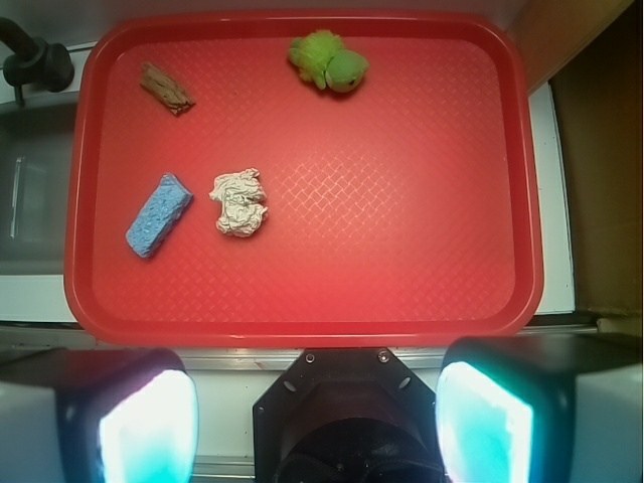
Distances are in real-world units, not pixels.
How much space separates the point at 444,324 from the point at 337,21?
0.987ft

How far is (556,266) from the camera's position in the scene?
0.996 feet

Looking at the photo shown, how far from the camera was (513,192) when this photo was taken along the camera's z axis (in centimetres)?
30.3

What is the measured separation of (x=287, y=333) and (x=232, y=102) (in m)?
0.22

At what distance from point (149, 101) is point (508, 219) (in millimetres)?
366

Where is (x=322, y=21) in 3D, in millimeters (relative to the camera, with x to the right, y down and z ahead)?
(16, -217, 310)

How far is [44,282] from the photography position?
0.32m

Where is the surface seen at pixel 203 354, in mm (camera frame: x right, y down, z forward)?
(-95, 100, 305)

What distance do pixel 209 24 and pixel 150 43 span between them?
0.07 m

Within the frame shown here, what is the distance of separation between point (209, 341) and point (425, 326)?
0.620ft

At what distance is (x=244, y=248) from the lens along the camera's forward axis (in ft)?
0.99

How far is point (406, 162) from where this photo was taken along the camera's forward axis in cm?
30.9

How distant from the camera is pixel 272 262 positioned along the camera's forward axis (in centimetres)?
30.2

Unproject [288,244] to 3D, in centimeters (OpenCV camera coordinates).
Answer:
(-1.6, -0.2, 30.3)

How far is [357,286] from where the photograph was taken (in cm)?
29.8

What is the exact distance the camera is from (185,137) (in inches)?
12.43

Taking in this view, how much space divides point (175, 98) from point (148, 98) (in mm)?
33

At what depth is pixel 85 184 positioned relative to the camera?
0.31 m
